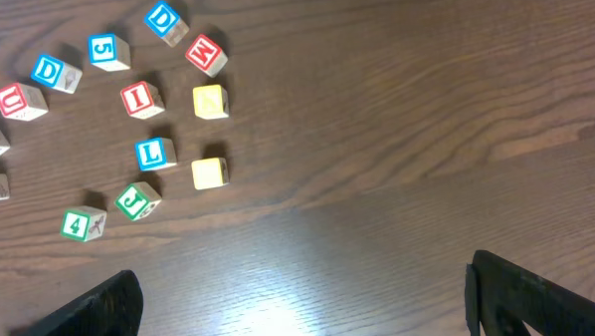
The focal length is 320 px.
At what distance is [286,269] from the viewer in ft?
1.23

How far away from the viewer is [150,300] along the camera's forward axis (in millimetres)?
381

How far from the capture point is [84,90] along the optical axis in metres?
0.38

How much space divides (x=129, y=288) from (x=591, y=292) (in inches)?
18.97

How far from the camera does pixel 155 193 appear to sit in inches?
14.56

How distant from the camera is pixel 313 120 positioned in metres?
0.37

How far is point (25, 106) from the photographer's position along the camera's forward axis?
13.82 inches

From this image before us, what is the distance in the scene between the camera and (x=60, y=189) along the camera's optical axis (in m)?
0.38

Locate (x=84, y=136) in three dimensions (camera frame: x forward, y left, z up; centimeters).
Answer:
(38.1, 25.5, 3.8)

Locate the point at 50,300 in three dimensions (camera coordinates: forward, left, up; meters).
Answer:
(0.384, 0.300, -0.161)

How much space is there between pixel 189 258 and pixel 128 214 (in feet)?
0.28

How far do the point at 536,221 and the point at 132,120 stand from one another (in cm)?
48.2

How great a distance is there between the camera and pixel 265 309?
0.38 m

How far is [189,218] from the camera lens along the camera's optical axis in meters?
0.38

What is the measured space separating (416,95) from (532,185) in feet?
0.55

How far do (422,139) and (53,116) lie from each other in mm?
437

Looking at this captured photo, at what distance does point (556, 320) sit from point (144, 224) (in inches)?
15.53

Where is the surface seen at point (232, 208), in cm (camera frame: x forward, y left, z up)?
(37.6, 7.6, -4.8)
